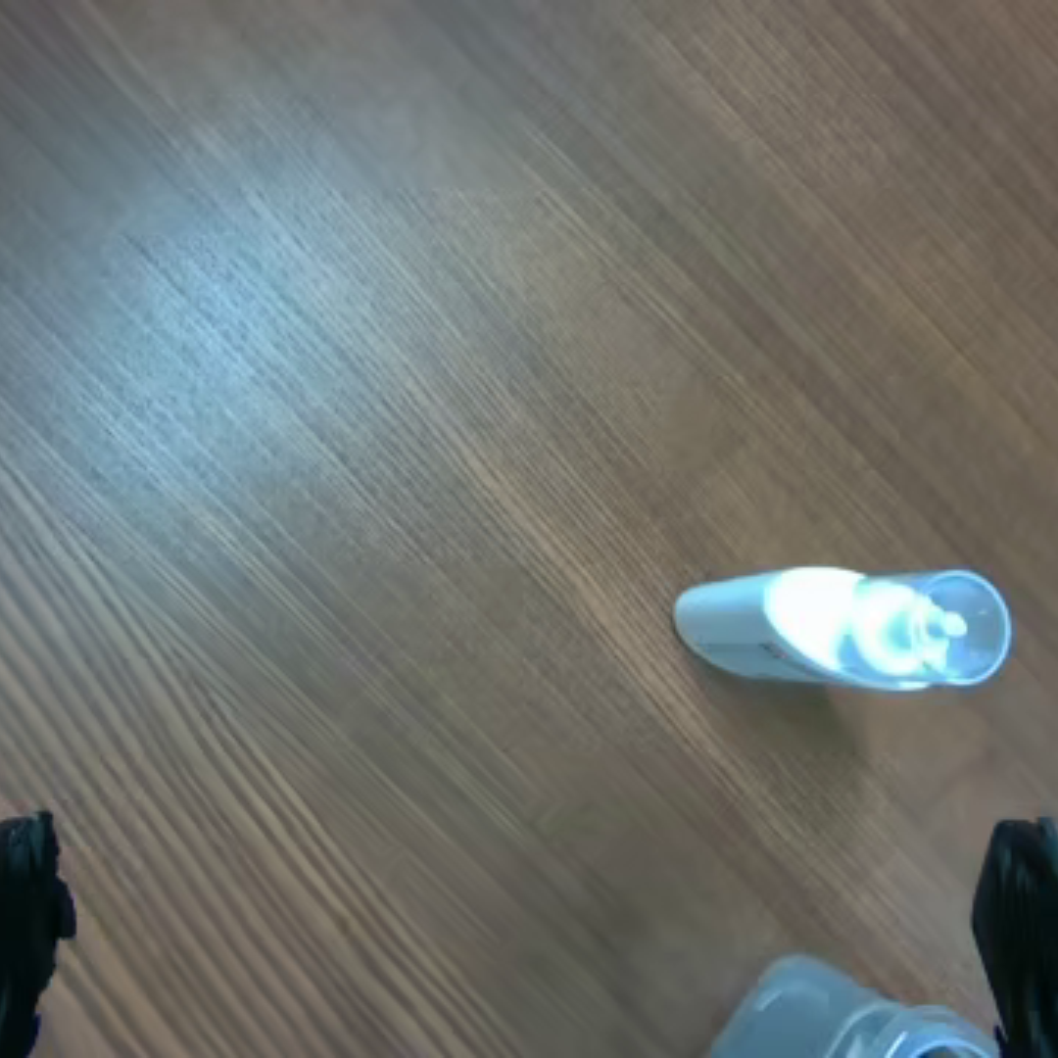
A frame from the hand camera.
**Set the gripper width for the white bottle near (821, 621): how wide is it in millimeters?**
33 millimeters

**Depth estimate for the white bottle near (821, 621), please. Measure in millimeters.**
282 millimeters

